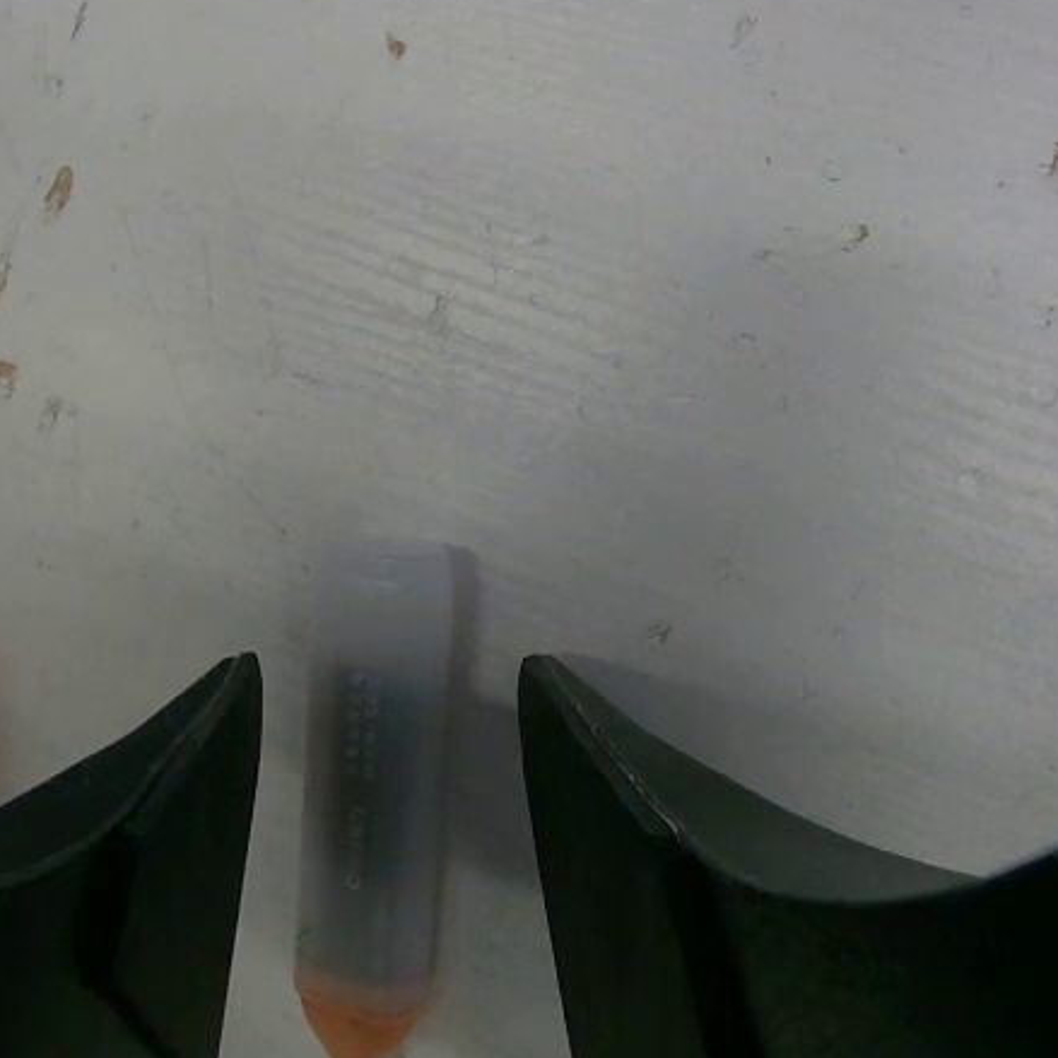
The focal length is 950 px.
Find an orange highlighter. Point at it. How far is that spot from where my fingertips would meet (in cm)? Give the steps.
Where the fingertips would meet: pixel (388, 632), depth ~ 14.9 cm
Orange highlighter: pixel (369, 888), depth ~ 15.1 cm
Ahead = object depth - fingertip depth = 15.1 - 14.9 = 0.2 cm
Right of the fingertips ~ -0.3 cm
Down from the fingertips ~ 4.1 cm
Distance = sqrt(ahead**2 + right**2 + down**2) = sqrt(0.2**2 + (-0.3)**2 + 4.1**2) = 4.1 cm
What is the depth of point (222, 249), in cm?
16.5
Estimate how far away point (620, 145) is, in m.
0.139
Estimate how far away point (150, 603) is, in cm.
17.8
